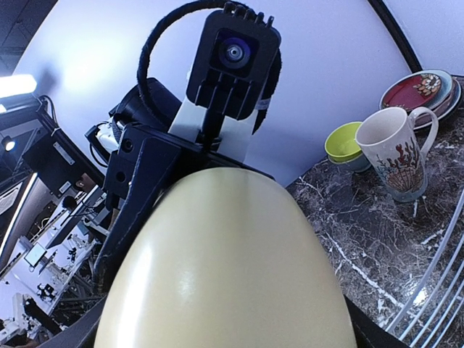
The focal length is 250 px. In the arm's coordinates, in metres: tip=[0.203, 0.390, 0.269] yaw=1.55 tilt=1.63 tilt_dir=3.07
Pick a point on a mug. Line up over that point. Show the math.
Mug: pixel (392, 139)
Spot straight below the gripper: below the picture
Gap right in the picture ≈ 0.187 m
Gap up in the picture ≈ 0.211 m
Picture right, in the arm's axes = (cos(yaw), sin(yaw)) = (cos(1.55), sin(1.55)) = (0.021, 1.000)
Picture up, in the arm's axes = (-sin(yaw), cos(yaw)) = (-1.000, 0.021)
Move = gap right × picture right + gap up × picture up = 0.187 × (0.021, 1.000) + 0.211 × (-1.000, 0.021) = (-0.207, 0.191) m
Goal = tip + move = (0.203, 0.390) + (-0.207, 0.191) = (-0.004, 0.581) m
Distance to move = √((-0.207)² + 0.191²) = 0.282 m
Lined up before the move (within 0.02 m)? 0.282 ≥ 0.02, so no
